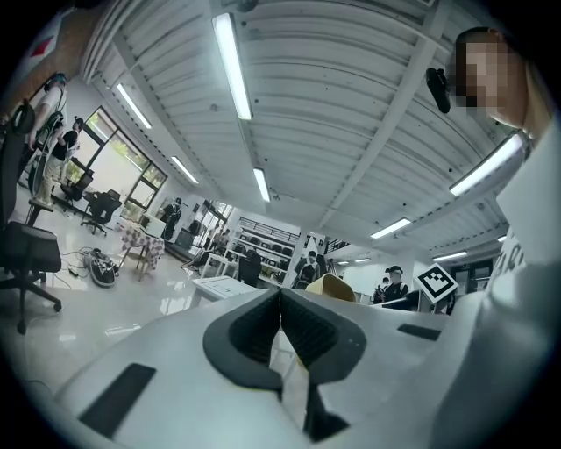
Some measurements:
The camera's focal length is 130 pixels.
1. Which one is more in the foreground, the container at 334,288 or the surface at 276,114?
The container at 334,288.
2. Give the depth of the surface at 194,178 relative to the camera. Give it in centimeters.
Around 373.0 cm.
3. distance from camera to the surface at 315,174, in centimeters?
Around 259.3 cm.
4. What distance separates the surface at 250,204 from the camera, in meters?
Around 4.801 m.
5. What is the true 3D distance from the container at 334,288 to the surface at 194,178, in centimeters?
Around 478.8 cm.
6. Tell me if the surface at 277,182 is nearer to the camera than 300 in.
Yes.
